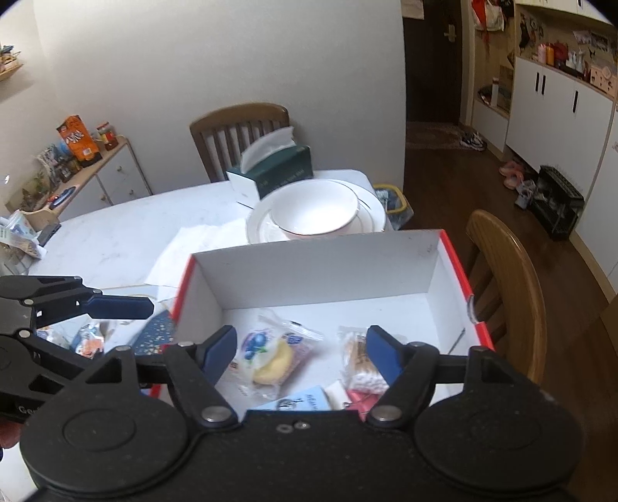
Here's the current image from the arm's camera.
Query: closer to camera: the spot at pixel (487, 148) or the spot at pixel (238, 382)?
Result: spot at pixel (238, 382)
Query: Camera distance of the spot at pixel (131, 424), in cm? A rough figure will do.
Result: 4
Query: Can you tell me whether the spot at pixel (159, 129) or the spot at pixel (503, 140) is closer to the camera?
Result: spot at pixel (159, 129)
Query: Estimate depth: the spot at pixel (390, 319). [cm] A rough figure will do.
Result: 34
